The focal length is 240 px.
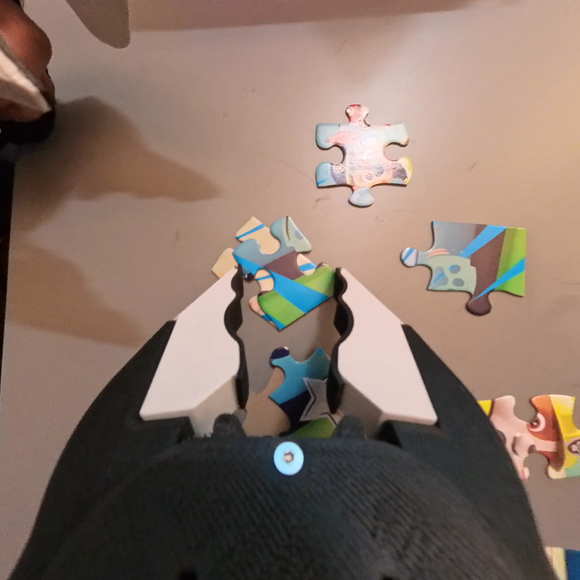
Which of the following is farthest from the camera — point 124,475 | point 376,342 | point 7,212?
point 7,212

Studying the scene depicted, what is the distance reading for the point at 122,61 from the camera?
17.1 centimetres

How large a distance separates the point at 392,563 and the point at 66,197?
9.26 inches

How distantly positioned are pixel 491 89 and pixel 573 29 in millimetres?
69

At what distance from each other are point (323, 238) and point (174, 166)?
112mm

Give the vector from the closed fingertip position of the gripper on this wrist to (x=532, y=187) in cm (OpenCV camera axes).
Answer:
(15.5, -5.1, 0.3)

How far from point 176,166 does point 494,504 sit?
8.16 inches

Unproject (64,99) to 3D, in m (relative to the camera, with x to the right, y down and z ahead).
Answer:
(-0.158, -0.133, 0.170)

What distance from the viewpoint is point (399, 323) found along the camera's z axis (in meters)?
0.091

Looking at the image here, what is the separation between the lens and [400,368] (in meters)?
0.073

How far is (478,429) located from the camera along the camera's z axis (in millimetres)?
59

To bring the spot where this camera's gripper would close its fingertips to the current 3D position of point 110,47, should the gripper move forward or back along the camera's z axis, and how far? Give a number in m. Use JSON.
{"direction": "forward", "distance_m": 0.019}

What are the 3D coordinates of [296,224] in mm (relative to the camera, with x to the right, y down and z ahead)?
(4, -43, 159)

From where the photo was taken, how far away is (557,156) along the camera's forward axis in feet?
0.513

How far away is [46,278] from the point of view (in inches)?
6.33

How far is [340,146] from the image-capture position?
16.2 cm

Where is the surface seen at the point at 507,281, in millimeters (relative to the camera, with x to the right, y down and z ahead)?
(135, -6, 151)

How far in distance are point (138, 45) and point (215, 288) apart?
19.6cm

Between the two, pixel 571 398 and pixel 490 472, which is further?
pixel 571 398

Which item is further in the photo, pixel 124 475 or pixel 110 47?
pixel 110 47

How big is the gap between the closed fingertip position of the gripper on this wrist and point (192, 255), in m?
0.065

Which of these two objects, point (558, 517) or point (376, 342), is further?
point (558, 517)

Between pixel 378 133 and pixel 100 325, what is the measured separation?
0.726 feet

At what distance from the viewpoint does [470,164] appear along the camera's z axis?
6.22 inches

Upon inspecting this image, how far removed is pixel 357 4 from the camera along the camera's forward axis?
6.64 inches

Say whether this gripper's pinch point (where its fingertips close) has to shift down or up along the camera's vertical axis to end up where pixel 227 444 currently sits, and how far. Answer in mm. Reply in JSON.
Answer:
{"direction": "down", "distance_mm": 47}

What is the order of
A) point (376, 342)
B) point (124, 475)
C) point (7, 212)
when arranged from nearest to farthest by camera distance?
point (124, 475) → point (376, 342) → point (7, 212)
